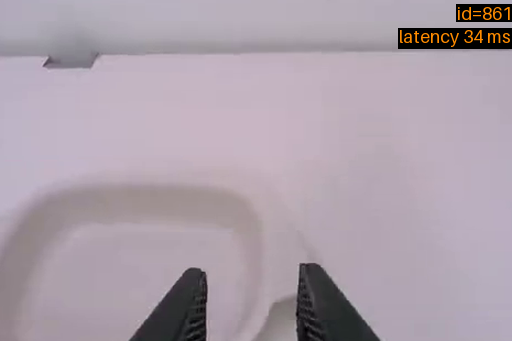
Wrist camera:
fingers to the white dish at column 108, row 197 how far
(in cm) 27.1 cm
